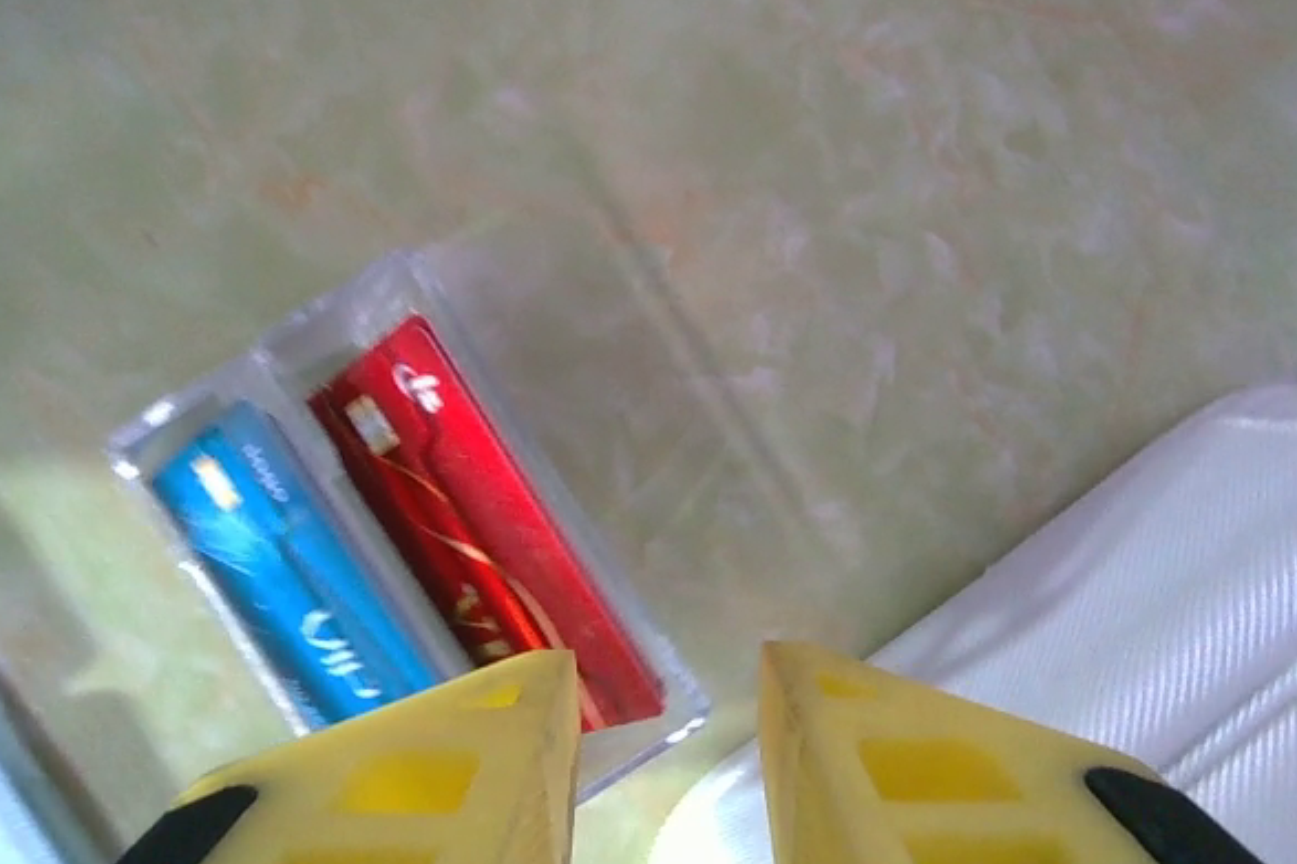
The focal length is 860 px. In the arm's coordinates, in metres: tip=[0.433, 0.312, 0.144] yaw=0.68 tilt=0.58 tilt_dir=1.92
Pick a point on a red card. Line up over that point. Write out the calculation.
Red card: pixel (471, 538)
Going straight down, the gripper lands at: (594, 591)
Offset right in the picture: about -0.022 m
Offset up in the picture: about 0.010 m
Picture right, in the arm's axes = (cos(yaw), sin(yaw)) = (cos(0.68), sin(0.68)) = (0.778, 0.629)
Picture up, in the arm's axes = (-sin(yaw), cos(yaw)) = (-0.629, 0.778)
Move = offset right * picture right + offset up * picture up = -0.022 * (0.778, 0.629) + 0.010 * (-0.629, 0.778) = (-0.023, -0.006) m
Target = tip + move = (0.433, 0.312) + (-0.023, -0.006) = (0.410, 0.306) m
Distance to move = sqrt((-0.023)^2 + (-0.006)^2) = 0.024 m
Already lined up (within 0.02 m)? 0.024 >= 0.02, so no
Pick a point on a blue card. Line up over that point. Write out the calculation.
Blue card: pixel (306, 582)
Going straight down, the gripper lands at: (594, 591)
Offset right in the picture: about -0.055 m
Offset up in the picture: about 0.001 m
Picture right, in the arm's axes = (cos(yaw), sin(yaw)) = (cos(0.68), sin(0.68)) = (0.778, 0.629)
Picture up, in the arm's axes = (-sin(yaw), cos(yaw)) = (-0.629, 0.778)
Move = offset right * picture right + offset up * picture up = -0.055 * (0.778, 0.629) + 0.001 * (-0.629, 0.778) = (-0.043, -0.034) m
Target = tip + move = (0.433, 0.312) + (-0.043, -0.034) = (0.390, 0.278) m
Distance to move = sqrt((-0.043)^2 + (-0.034)^2) = 0.055 m
Already lined up (within 0.02 m)? 0.055 >= 0.02, so no
